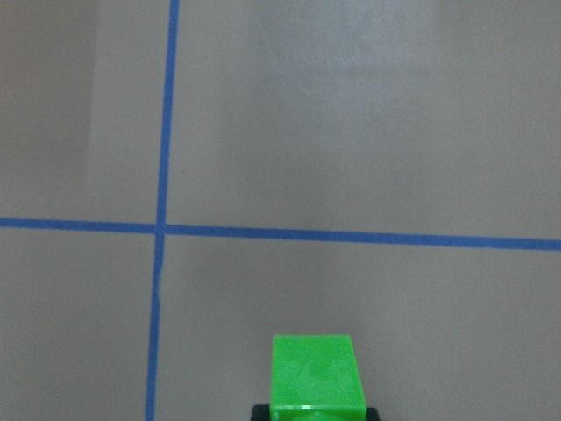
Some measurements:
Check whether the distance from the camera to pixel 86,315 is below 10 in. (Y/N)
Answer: N.
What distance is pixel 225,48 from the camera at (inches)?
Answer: 15.8
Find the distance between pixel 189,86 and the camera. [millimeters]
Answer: 404
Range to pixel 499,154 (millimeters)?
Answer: 366
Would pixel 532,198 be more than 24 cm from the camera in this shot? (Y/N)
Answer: Y.
